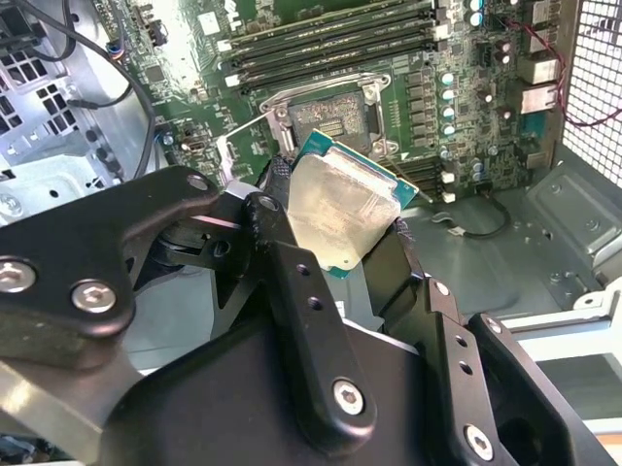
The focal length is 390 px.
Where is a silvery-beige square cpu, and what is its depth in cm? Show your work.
Location: (341, 209)
Edge pixels: (290, 180), (382, 235)
Span in the image = √((382 - 290)² + (235 - 180)²) = 107 px
True span ≈ 3.9 cm
Distance from the camera = focal length × true span / span in the image = 390 × 3.9 / 107 = 14.2 cm
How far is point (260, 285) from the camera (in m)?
0.09
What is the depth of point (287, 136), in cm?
31.1
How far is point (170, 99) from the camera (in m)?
0.30
